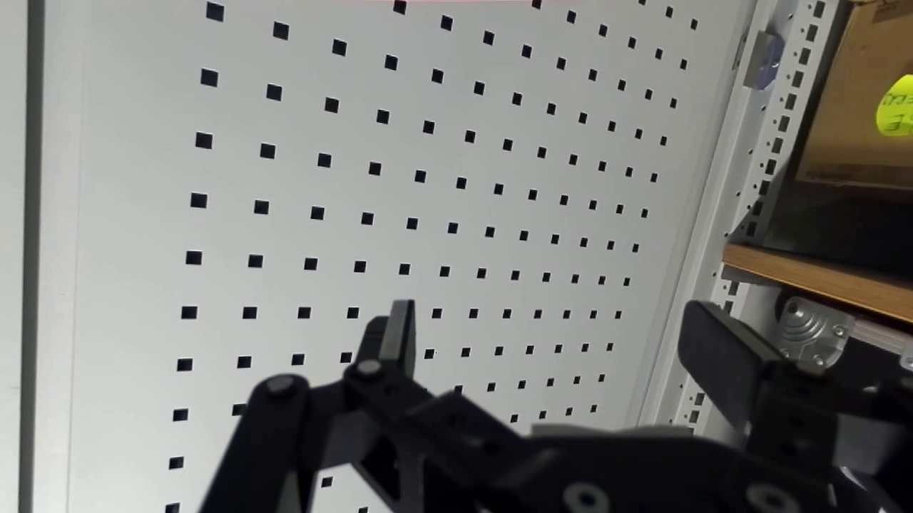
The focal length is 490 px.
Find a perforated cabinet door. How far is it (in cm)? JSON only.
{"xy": [492, 214], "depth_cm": 41.4}
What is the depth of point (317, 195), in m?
0.342
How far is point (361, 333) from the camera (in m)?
0.383
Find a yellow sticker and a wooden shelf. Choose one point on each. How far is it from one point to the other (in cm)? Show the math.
Yellow sticker: at (898, 106), depth ~ 47.5 cm
Wooden shelf: at (819, 278), depth ~ 47.5 cm
Gap in the image plane ~ 18.4 cm
Depth gap = 47.5 - 47.5 = 0.0 cm
Total distance = sqrt(gap in the image plane**2 + depth gap**2) = sqrt(18.4**2 + 0.0**2) = 18.4 cm
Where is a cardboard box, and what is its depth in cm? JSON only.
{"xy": [849, 136], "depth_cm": 51.8}
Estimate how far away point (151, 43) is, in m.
0.280
